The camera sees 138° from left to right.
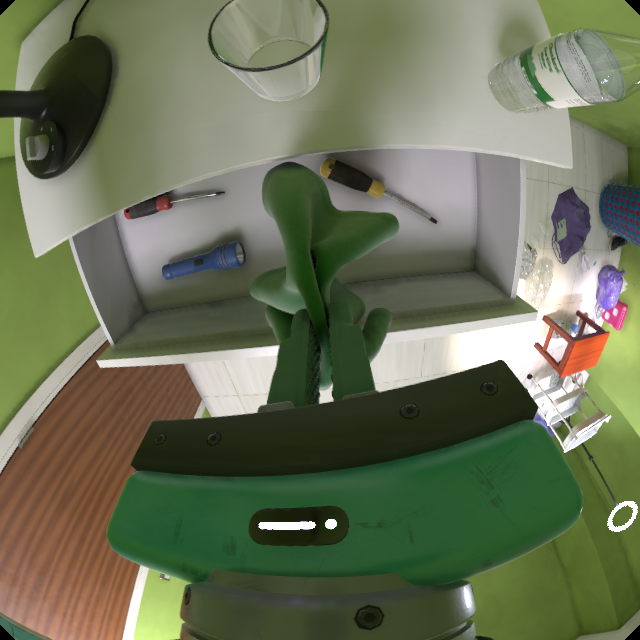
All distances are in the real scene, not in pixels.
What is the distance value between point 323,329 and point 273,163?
354mm

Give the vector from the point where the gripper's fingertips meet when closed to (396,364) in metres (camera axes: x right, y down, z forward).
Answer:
(0.455, 0.266, 1.379)

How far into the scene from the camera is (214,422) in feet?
0.223

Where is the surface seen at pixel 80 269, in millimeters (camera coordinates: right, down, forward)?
(-407, -86, 317)

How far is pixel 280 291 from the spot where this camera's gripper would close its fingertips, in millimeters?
40

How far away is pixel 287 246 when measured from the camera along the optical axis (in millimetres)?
146

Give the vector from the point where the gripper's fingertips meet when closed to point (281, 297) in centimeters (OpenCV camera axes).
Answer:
(-2.8, -1.5, 2.1)

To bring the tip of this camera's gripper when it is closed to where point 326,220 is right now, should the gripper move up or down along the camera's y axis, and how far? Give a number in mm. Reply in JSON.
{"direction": "up", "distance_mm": 86}

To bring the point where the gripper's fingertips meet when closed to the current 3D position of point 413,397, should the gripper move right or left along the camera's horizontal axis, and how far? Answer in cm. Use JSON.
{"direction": "right", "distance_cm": 2.0}

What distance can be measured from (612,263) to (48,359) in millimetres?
3341

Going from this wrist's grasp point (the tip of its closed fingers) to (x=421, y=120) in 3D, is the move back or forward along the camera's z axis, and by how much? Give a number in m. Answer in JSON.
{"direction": "forward", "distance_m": 0.039}

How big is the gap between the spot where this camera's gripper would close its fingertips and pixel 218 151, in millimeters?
199

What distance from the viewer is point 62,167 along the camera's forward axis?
0.179 meters

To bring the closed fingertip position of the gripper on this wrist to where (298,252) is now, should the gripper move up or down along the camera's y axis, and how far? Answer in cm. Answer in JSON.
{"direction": "up", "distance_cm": 3.5}

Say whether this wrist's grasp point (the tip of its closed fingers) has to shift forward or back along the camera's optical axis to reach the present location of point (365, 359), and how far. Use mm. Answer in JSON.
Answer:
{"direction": "back", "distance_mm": 56}

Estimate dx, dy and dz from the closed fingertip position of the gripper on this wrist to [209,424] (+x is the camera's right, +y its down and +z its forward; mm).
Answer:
(-34, 30, -85)

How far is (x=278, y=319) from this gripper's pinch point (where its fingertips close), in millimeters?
70

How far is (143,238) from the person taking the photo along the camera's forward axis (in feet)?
1.378

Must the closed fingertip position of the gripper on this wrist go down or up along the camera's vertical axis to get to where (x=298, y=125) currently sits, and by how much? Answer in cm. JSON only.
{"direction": "up", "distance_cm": 17.9}

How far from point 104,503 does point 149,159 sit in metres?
1.237
